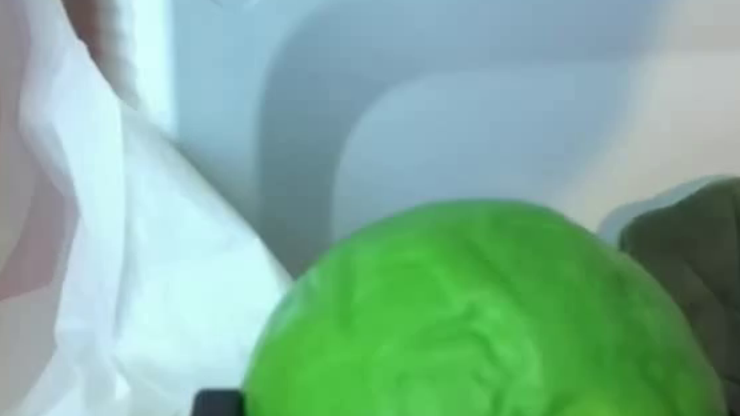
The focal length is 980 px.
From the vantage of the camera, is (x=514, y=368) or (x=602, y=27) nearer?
(x=514, y=368)

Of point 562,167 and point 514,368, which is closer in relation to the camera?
point 514,368

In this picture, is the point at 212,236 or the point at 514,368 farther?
the point at 212,236

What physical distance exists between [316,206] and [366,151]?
0.058ft

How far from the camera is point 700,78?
0.864ft

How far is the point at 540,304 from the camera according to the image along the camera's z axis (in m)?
0.128

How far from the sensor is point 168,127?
217 mm

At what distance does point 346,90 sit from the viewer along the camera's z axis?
23.4 cm

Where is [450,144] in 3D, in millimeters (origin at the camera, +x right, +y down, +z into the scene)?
(19, -15, 247)

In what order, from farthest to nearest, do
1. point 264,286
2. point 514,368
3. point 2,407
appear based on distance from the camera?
point 2,407, point 264,286, point 514,368

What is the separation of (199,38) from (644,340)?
0.124 metres

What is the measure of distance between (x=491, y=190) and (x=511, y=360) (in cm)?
13.3

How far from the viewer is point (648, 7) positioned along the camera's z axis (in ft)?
0.834

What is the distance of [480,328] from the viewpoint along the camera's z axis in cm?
12.6

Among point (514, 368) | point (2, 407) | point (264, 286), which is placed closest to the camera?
point (514, 368)

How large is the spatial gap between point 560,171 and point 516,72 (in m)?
0.029

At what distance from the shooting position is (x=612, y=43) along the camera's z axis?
0.834ft

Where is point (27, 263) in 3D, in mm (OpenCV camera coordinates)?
(-125, 20, 348)

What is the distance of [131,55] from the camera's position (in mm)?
216

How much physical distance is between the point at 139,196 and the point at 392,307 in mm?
101

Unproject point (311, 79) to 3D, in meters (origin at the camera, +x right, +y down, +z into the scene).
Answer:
(-0.014, -0.029, 0.229)

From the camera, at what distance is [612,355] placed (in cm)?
12.8

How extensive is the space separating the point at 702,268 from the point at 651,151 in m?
0.034
